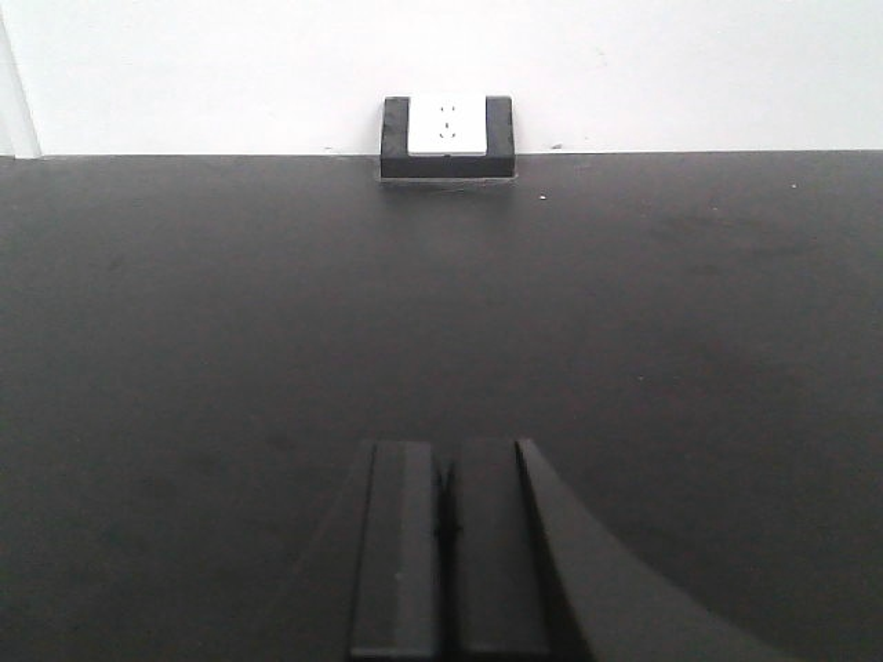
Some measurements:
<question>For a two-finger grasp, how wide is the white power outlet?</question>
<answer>85 millimeters.</answer>
